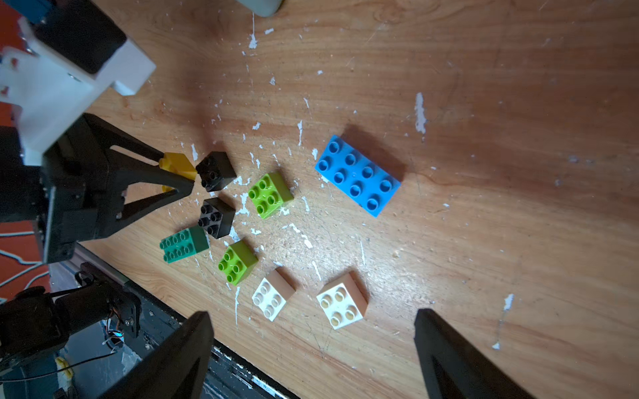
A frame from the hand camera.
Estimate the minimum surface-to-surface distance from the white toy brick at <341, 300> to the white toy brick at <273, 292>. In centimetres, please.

4 cm.

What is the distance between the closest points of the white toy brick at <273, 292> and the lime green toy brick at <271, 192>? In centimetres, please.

6 cm.

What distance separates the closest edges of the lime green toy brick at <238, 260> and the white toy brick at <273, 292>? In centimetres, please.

2 cm.

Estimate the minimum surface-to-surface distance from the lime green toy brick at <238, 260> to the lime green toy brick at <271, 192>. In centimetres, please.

5 cm.

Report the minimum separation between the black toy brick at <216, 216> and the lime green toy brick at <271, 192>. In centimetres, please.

4 cm.

